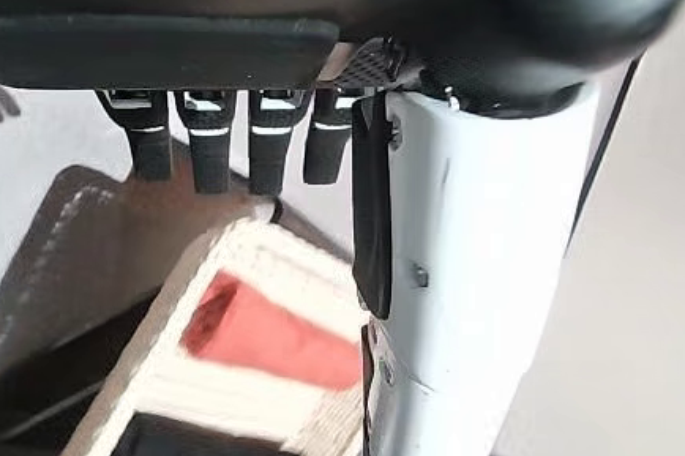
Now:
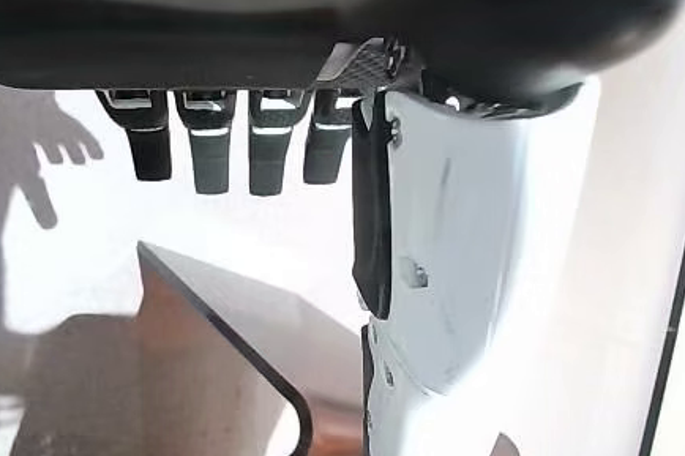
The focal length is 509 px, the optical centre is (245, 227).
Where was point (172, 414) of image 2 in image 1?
[140, 268]
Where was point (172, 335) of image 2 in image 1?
[151, 203]
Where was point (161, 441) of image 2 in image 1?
[128, 287]
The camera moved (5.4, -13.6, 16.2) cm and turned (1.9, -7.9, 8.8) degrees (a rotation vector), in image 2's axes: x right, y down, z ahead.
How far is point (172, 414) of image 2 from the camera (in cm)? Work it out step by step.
In image 1: (140, 268)
Lens distortion: small
Corrected for the turn = (140, 268) rotated by (-1.9, 7.9, -8.8) degrees = (220, 294)
Shift in y = 294 - 414 = -120 px
Pixels from centre = 294 - 227 = 67 px
Depth = (focal length * move down - pixels from centre * move ahead) / shift = (509 * (-13.6) - 67 * 16.2) / (-120) = (-6922.4 - 1085.4) / (-120) = -8007.8 / (-120) = 66.7 cm
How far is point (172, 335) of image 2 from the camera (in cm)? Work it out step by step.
In image 1: (151, 203)
Lens distortion: small
Corrected for the turn = (151, 203) rotated by (-1.9, 7.9, -8.8) degrees = (221, 229)
Shift in y = 229 - 335 = -106 px
Pixels from centre = 229 - 227 = 2 px
Depth = (focal length * move down - pixels from centre * move ahead) / shift = (509 * (-13.6) - 2 * 16.2) / (-106) = (-6922.4 - 32.4) / (-106) = -6954.8 / (-106) = 65.6 cm
